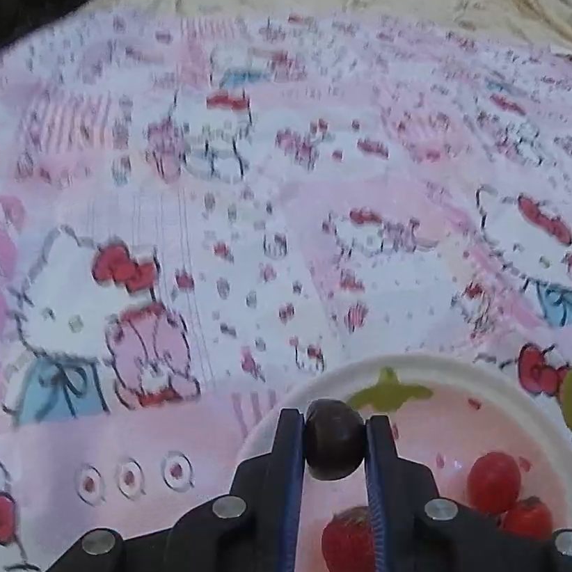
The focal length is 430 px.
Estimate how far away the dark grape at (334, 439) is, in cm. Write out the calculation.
Physical span ≈ 2.3 cm
Opposite edges: (334, 399), (334, 480)
Apparent span = 480 - 399 = 81 px
Distance from the camera = focal length × physical span / apparent span = 430 × 2.3 / 81 = 12.2 cm
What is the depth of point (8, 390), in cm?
16.8
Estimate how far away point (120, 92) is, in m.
0.331
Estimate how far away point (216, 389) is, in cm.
20.1
